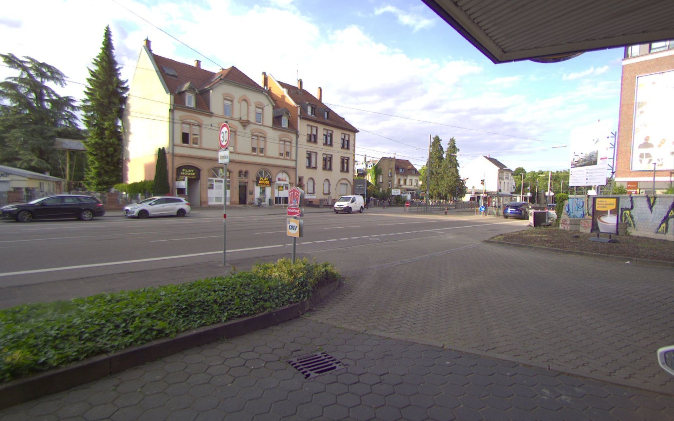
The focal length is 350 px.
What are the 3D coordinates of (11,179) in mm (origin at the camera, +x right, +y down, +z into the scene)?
(-31291, -3069, 32937)

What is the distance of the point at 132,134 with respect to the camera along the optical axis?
37.9 m

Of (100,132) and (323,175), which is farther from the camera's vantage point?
(323,175)

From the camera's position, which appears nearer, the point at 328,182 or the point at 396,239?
the point at 396,239

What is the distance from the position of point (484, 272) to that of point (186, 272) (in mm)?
6597

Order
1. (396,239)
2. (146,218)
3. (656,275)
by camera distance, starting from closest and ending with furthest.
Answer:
(656,275) → (396,239) → (146,218)

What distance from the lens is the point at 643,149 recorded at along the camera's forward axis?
3159cm

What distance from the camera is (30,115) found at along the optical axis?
64650 millimetres

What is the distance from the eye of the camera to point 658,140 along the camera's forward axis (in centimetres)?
3082

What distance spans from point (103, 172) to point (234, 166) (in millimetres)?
15737

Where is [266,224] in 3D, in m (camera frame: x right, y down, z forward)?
(-3.90, 0.60, 18.36)

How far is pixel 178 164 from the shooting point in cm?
3362

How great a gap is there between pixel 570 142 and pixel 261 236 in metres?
17.4

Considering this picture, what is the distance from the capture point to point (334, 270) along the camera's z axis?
812cm

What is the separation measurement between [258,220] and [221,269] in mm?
13088

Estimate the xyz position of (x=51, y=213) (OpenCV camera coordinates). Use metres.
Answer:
(-16.67, 0.01, 19.99)

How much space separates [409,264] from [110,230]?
12340 mm

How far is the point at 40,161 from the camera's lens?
54.7 metres

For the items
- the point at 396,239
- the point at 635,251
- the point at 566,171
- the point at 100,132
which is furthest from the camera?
the point at 100,132

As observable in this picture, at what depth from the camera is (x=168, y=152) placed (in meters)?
32.5

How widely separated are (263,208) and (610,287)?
30.2m

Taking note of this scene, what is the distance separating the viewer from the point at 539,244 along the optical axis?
11.2 m
